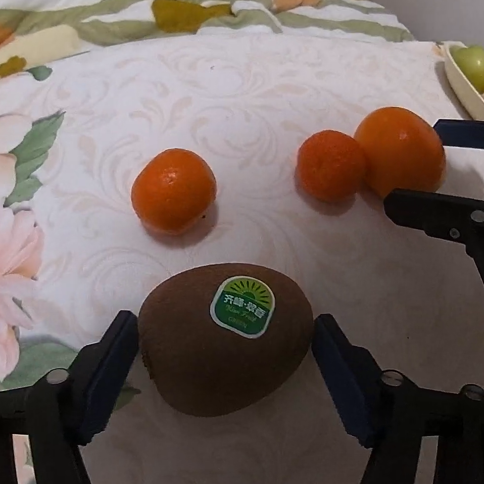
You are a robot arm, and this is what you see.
Give an estimate of the distance between the large orange located at [172, 193] and the kiwi located at [224, 331]. (in millimeters) Leave out the unit.
56
Please work out how wide the large orange located at [172, 193] is. (in millimeters) Leave out the unit.
36
Depth comparison between the large orange located at [172, 193] and the kiwi: which is farther?
large orange
